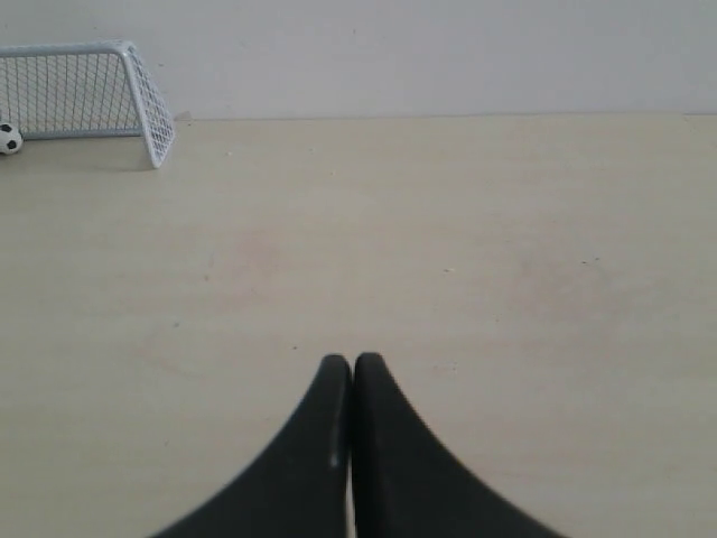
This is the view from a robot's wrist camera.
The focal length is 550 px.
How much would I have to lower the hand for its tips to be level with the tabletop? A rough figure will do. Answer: 174 millimeters
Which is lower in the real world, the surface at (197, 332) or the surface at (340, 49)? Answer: The surface at (197, 332)
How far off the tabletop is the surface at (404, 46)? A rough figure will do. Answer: 85 millimeters
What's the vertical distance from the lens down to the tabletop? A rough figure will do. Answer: 270 millimeters
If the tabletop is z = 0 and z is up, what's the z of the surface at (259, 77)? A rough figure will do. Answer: 53 millimeters
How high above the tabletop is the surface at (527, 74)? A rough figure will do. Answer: 49 millimeters
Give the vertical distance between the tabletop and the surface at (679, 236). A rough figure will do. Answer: 0 millimeters
